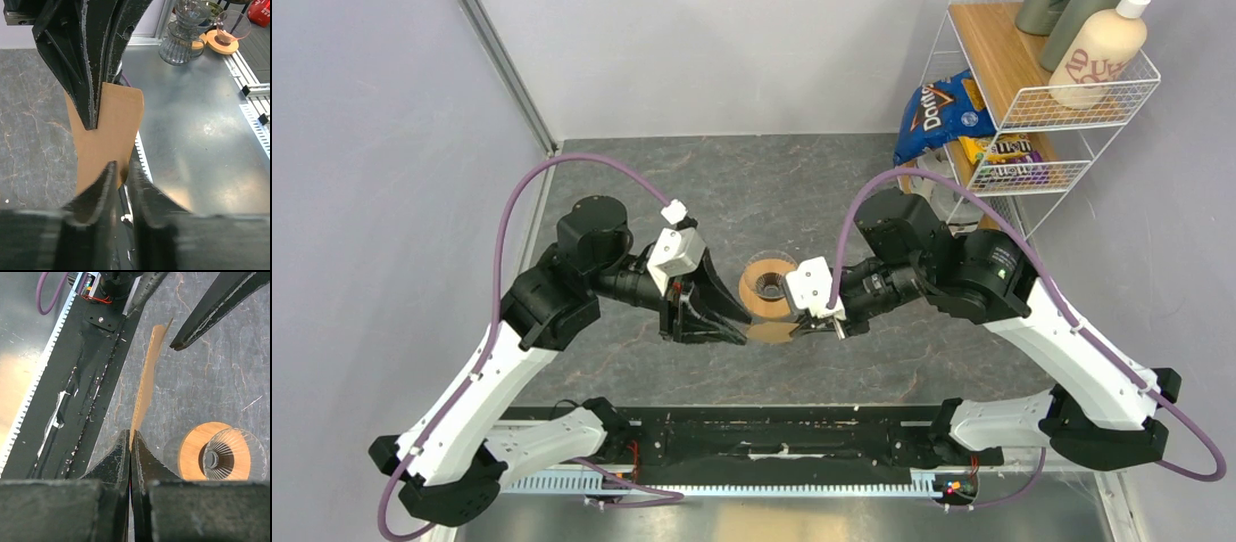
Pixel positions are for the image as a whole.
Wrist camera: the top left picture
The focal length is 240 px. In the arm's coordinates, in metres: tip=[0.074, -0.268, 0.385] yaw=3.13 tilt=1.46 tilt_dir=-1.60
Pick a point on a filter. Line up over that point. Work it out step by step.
Filter: pixel (108, 129)
Going straight down, the gripper lands at: (123, 165)
Error right in the picture ≈ -0.009 m
Error up in the picture ≈ 0.030 m
Picture right, in the arm's axes = (cos(yaw), sin(yaw)) = (cos(3.13), sin(3.13)) = (-1.000, 0.012)
Picture up, in the arm's axes = (-sin(yaw), cos(yaw)) = (-0.012, -1.000)
Move = error right × picture right + error up × picture up = -0.009 × (-1.000, 0.012) + 0.030 × (-0.012, -1.000) = (0.009, -0.030) m
Goal = tip + move = (0.074, -0.268) + (0.009, -0.030) = (0.083, -0.298) m
Distance to move = √(0.009² + (-0.030)²) = 0.031 m
Lined up before the move (within 0.02 m)? 0.031 ≥ 0.02, so no
